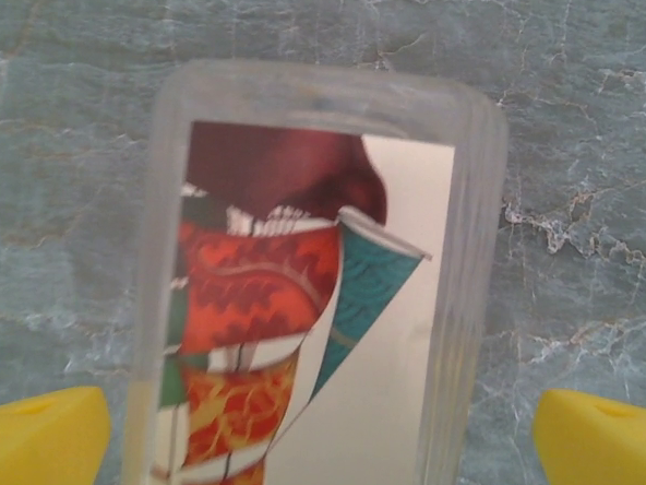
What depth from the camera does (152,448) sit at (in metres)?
0.064

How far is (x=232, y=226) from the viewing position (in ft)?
0.194

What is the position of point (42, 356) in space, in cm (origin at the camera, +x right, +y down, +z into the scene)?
(-8.9, 3.6, 13.2)

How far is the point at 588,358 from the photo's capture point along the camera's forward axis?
0.397 ft

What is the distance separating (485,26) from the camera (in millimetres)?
121

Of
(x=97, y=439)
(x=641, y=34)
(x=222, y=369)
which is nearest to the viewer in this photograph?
(x=222, y=369)

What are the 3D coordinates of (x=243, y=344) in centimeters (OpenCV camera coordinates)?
(-1.1, 1.4, 6.0)

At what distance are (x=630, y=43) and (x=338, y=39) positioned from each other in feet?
0.261

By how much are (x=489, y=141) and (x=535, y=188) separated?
0.018m

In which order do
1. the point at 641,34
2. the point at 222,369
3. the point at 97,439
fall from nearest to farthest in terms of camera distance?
the point at 222,369, the point at 97,439, the point at 641,34

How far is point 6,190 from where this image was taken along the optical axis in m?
0.132

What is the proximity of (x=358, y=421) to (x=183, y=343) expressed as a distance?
0.028 m

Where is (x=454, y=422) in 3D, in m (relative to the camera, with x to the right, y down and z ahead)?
(0.038, 0.052, 0.124)

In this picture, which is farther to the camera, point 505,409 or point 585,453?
point 505,409

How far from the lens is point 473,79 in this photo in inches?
4.80

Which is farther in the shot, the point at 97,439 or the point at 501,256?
the point at 501,256

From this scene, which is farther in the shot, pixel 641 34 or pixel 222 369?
pixel 641 34

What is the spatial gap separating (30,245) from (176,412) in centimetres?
10.2

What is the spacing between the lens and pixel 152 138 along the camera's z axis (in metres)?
0.129

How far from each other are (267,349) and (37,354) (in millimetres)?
112

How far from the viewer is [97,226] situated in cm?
13.0

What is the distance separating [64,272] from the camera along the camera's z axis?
0.431 ft

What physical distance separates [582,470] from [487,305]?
5.0 cm
